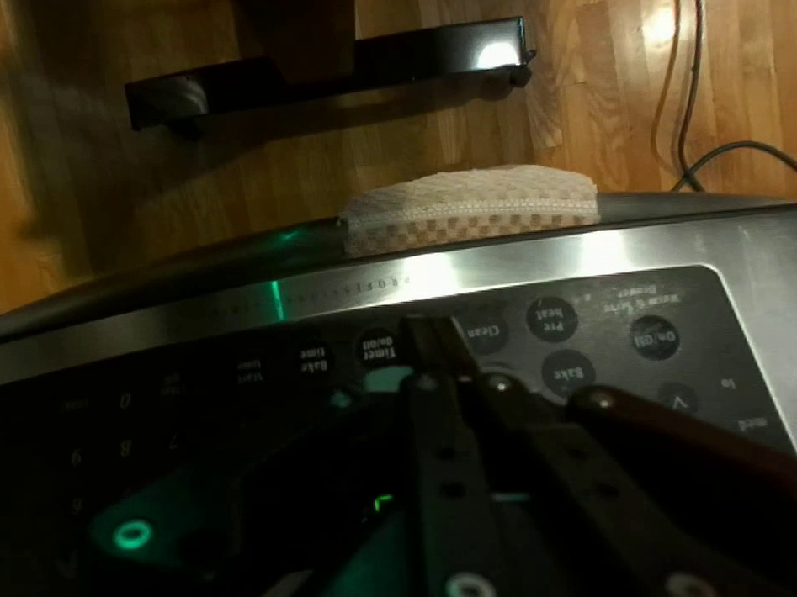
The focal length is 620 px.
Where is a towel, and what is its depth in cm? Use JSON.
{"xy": [475, 209], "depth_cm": 38.1}
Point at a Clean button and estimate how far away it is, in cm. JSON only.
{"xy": [483, 334], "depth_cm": 23.6}
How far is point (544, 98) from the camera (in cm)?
105.6
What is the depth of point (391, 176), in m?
1.09
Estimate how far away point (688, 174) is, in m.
1.05
